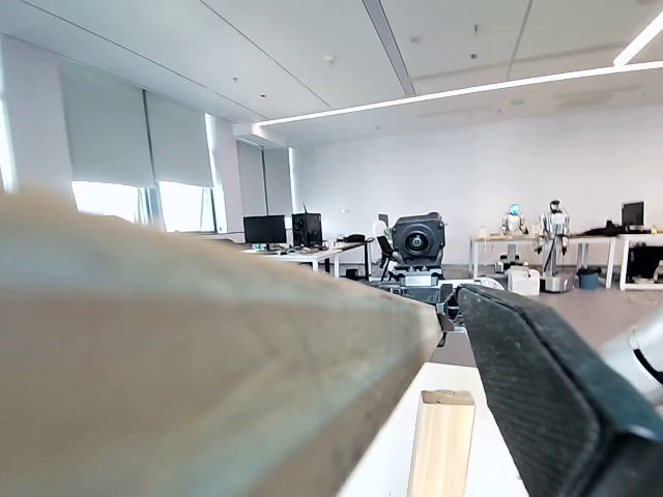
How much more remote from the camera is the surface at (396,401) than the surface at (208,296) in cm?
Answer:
4 cm.
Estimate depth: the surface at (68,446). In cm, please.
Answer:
4 cm.
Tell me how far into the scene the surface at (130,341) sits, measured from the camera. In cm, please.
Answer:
4 cm.
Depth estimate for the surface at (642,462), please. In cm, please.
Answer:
4 cm.
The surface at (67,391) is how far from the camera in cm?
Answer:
4 cm.
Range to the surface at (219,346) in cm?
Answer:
5 cm.
